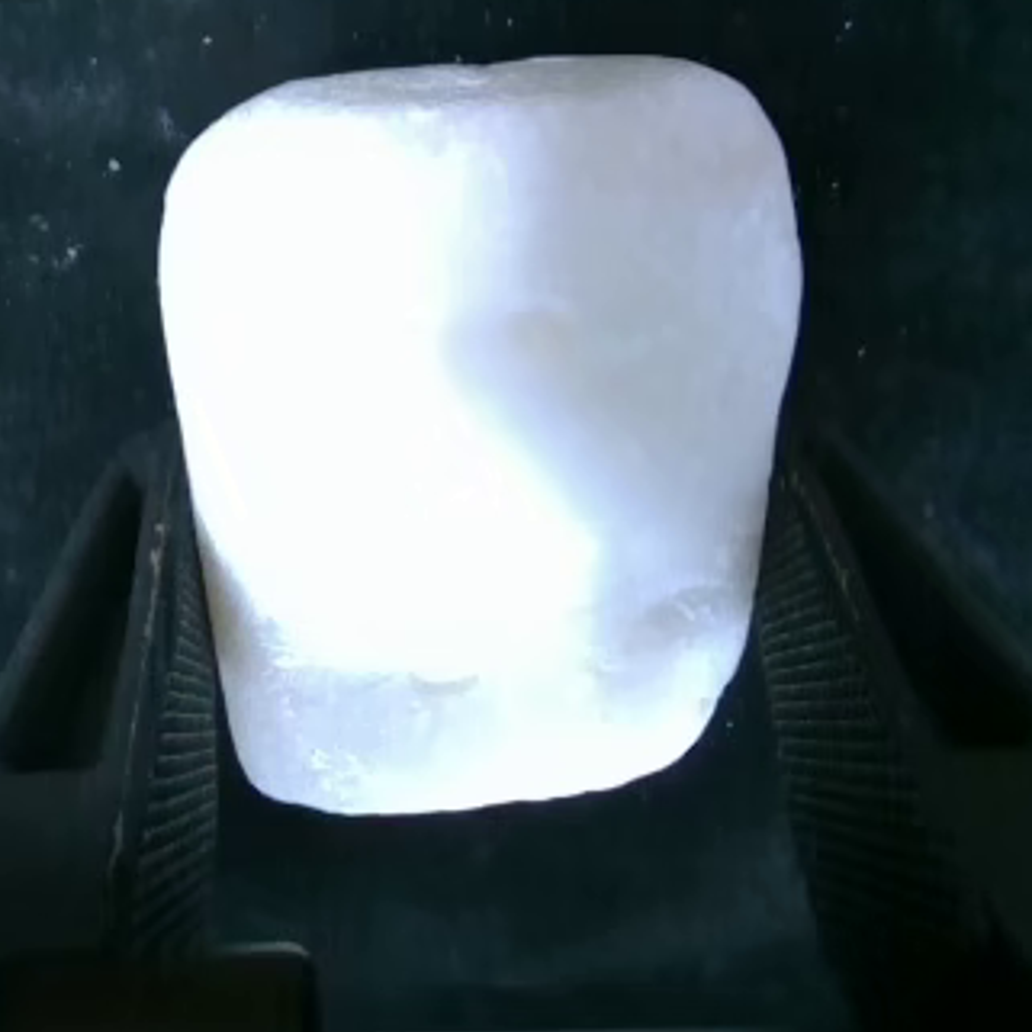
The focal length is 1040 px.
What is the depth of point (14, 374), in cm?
11.1
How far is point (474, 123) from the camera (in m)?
0.090
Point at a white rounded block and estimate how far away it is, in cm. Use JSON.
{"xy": [480, 249], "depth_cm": 9.2}
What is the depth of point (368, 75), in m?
0.096
